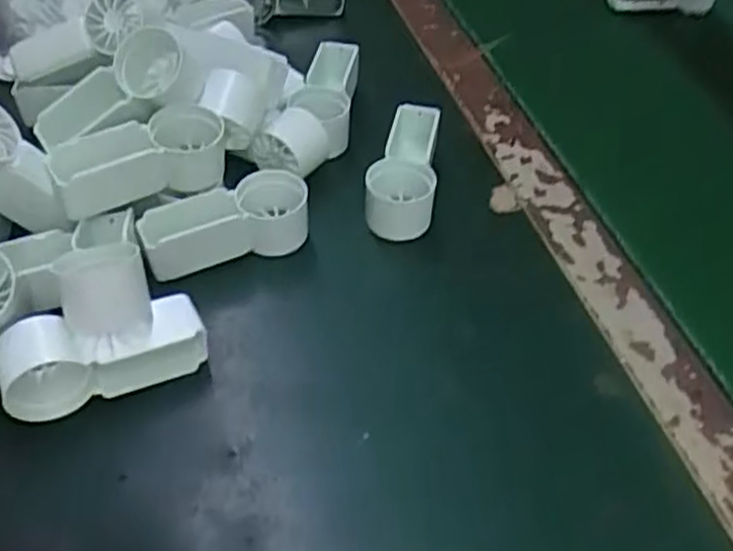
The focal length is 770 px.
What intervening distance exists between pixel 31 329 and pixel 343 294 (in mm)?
162

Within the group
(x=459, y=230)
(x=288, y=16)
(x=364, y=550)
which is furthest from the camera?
(x=288, y=16)

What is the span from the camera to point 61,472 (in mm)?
347

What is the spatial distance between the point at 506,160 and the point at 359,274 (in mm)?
146

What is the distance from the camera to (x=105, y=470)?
349 millimetres

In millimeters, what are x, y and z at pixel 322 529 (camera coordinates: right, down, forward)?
(-19, 110, 334)

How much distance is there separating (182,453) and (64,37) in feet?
0.936

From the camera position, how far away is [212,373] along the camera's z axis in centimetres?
39.3

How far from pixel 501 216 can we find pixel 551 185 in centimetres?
4.6

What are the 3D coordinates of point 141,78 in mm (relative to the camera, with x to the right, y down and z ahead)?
(-132, -116, 451)

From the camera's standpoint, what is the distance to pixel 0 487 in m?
0.341

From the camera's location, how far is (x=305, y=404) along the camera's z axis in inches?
14.80

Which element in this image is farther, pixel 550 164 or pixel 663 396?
pixel 550 164

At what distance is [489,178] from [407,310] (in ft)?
0.421

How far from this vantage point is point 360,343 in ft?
1.316

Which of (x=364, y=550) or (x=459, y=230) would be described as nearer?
(x=364, y=550)

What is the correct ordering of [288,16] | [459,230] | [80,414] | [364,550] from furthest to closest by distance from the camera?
[288,16] → [459,230] → [80,414] → [364,550]

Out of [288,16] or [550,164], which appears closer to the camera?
[550,164]

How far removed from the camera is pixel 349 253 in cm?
45.2

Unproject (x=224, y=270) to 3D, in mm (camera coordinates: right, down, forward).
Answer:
(-81, -3, 436)

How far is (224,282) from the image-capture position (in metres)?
0.435

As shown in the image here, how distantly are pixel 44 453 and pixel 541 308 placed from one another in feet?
0.864

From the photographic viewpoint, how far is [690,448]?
37.1 centimetres
